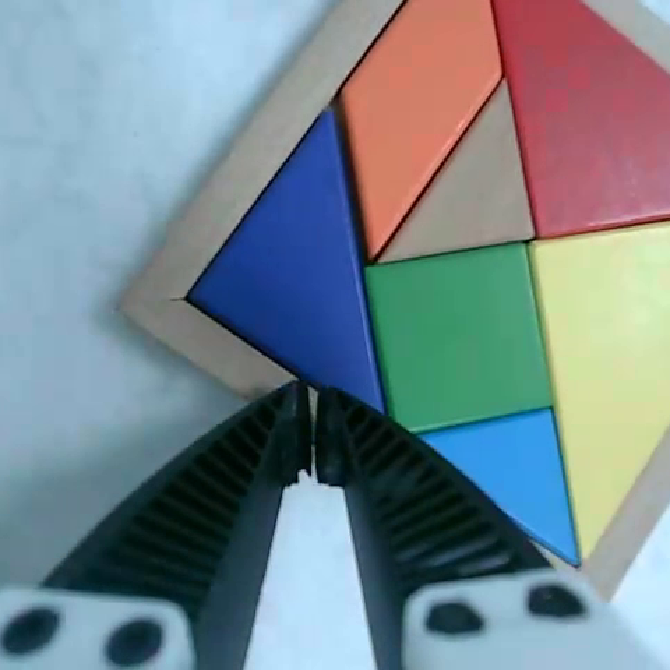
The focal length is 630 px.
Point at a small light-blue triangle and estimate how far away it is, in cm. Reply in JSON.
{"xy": [510, 454], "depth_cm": 13.1}
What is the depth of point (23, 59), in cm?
12.5
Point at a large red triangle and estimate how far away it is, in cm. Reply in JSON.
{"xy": [621, 147], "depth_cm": 13.5}
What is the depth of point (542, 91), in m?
0.133
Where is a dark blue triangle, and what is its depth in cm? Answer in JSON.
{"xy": [284, 282], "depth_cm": 12.8}
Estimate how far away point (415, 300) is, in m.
0.130
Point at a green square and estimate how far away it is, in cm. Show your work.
Location: (454, 314)
Edge pixels: (443, 256), (473, 421)
Size in the image = √((473 − 443)² + (421 − 256)²) = 168 px
Actual size ≈ 3.5 cm
Depth = focal length × actual size ÷ size in the image = 630 × 3.5 ÷ 168 = 13.1 cm
